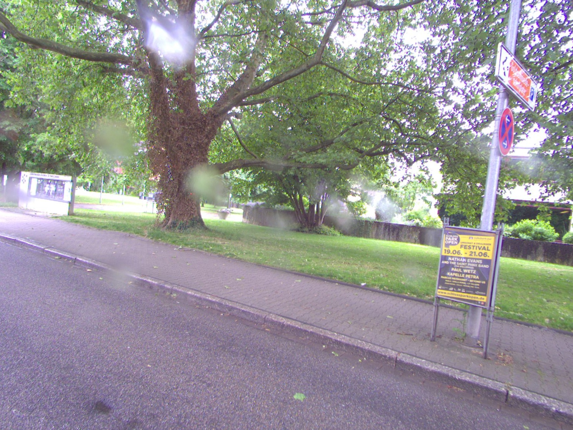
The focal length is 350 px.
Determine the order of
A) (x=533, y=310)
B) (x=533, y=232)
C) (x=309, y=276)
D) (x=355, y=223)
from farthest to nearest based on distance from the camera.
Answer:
(x=355, y=223) → (x=533, y=232) → (x=309, y=276) → (x=533, y=310)

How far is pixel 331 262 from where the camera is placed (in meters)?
10.0

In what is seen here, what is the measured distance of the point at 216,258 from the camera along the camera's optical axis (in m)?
9.54

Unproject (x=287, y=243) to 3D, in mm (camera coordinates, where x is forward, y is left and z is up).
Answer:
(14734, -33, -1166)

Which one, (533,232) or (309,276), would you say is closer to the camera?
(309,276)

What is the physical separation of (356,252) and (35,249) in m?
10.7

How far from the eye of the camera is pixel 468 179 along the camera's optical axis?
672 inches

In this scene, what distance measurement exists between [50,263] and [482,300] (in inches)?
325

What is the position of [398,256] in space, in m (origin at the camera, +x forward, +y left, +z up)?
(14.97, -4.82, -1.69)

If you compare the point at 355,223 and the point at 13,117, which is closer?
the point at 355,223

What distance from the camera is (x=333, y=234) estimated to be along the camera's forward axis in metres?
25.6

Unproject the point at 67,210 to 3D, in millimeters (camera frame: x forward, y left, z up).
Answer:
(16349, 9951, 194)

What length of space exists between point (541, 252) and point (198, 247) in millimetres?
21563

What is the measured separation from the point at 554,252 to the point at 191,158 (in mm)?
22045

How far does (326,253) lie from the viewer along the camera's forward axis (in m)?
12.8

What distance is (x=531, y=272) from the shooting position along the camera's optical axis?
12973mm

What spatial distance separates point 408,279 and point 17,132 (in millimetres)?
30656

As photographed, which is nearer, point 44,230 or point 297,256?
point 297,256

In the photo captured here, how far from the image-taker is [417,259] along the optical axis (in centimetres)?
1401

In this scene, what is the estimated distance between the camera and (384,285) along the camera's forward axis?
7.52 meters

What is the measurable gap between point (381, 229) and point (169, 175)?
1711cm

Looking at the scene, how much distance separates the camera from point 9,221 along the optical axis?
1340 cm

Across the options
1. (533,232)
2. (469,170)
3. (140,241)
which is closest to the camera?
(140,241)
